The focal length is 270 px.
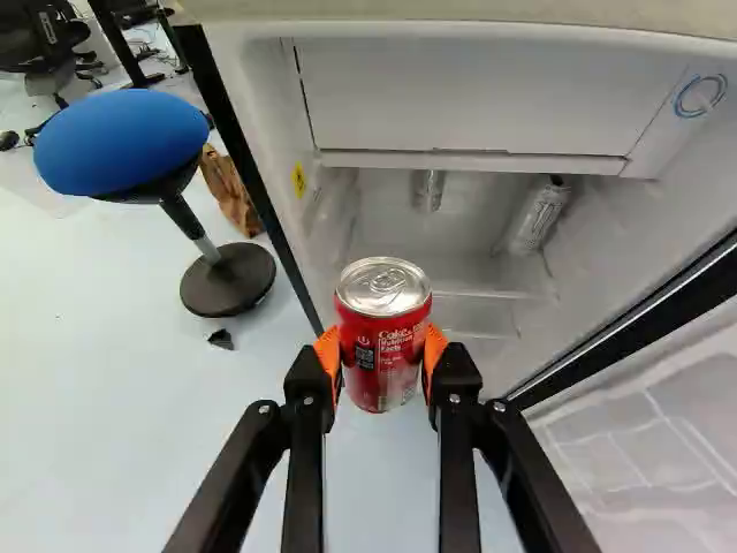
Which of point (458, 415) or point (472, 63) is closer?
point (458, 415)

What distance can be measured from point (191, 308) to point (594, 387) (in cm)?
101.6

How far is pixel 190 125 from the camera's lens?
1.724 ft

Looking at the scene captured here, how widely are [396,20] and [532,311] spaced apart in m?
0.548

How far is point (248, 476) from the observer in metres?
0.102

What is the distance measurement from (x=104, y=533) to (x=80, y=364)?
0.526m

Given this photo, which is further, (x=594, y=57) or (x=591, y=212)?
(x=591, y=212)

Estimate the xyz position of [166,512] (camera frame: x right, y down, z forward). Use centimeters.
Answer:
(-51.5, 54.0, 64.8)

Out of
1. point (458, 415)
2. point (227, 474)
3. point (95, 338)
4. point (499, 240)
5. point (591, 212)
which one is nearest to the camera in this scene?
point (227, 474)

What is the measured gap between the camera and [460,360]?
5.79 inches

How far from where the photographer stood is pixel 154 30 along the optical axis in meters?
3.340

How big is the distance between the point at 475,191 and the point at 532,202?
19.2 centimetres

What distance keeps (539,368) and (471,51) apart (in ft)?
1.763

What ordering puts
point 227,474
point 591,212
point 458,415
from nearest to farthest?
point 227,474
point 458,415
point 591,212

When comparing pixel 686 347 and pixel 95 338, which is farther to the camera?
pixel 95 338

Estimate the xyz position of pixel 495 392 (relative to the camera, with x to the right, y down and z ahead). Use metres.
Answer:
(0.310, 0.276, 0.733)

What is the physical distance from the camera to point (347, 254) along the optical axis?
0.564 metres

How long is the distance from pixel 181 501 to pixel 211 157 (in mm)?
1048

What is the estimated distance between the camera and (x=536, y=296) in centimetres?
49.1

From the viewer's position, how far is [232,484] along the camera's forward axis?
9.2 centimetres

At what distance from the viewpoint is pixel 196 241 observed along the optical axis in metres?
0.773

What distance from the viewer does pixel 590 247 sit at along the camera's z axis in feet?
1.311

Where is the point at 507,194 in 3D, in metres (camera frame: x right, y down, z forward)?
(0.287, -0.212, 0.616)
